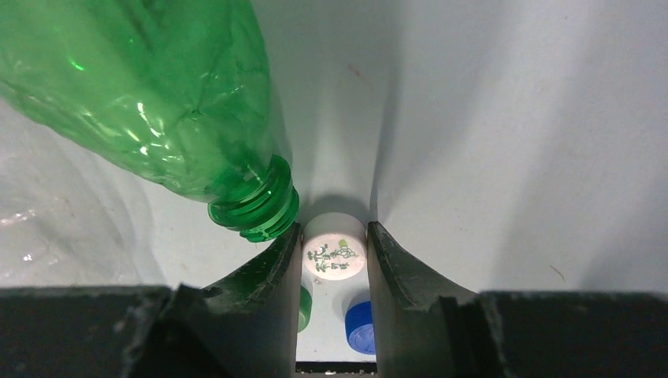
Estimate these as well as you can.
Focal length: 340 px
Q: Could you estimate how far the white cap near column 334, row 253 is from the camera? In cm, please. Answer in JSON.
A: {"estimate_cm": 13.9}
Q: If I'm looking through this camera, how far away is the green bottle near column 157, row 94? In cm, please. Answer in JSON.
A: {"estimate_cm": 7.5}
Q: depth check: the spot at column 108, row 187 vs the spot at column 276, row 194, which is farther
Answer in JSON.
A: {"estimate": "spot at column 108, row 187"}
Q: Report the depth value at the spot at column 558, row 94. In cm, please. Answer in JSON.
A: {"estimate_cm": 11.9}
